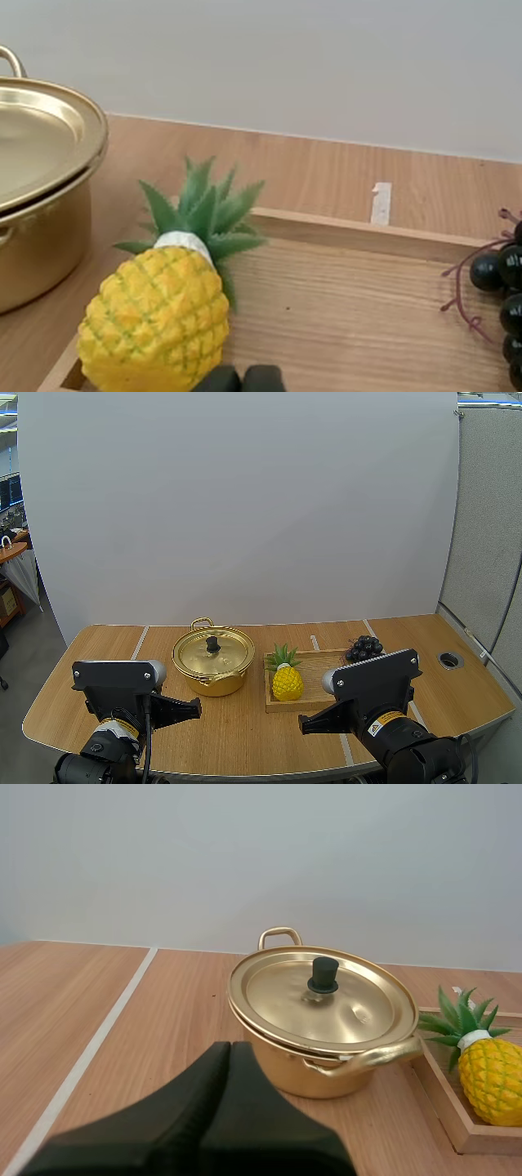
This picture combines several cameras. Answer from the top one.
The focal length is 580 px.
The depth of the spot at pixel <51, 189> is 28.1 centimeters.
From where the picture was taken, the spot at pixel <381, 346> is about 27.9 centimeters away.
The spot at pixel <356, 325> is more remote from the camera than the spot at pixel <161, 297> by 6.6 centimeters.
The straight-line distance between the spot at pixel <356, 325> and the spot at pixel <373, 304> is 1.9 centimeters.
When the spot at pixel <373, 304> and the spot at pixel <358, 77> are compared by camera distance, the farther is the spot at pixel <358, 77>.
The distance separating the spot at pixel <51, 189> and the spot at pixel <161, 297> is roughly 9.1 centimeters.
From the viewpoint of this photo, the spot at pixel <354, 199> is 41.1 centimeters away.
